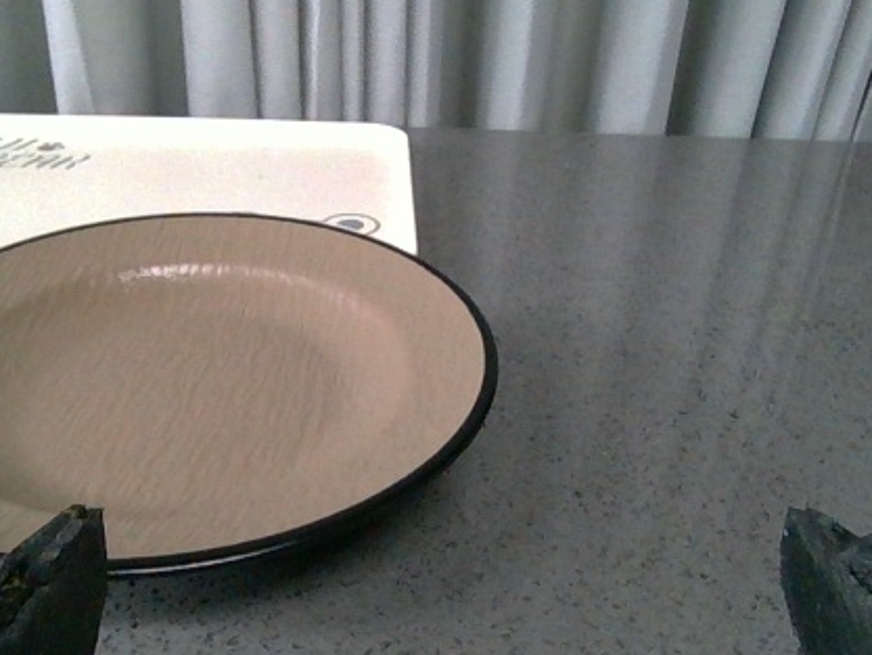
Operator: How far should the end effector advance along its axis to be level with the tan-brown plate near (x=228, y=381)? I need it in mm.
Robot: 195 mm
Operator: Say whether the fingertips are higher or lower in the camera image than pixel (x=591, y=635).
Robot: higher
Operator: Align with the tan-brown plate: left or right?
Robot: left
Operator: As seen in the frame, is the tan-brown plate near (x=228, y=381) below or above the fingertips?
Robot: above
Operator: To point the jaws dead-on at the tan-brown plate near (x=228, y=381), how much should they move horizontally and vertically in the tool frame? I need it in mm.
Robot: 58 mm left, then 104 mm down
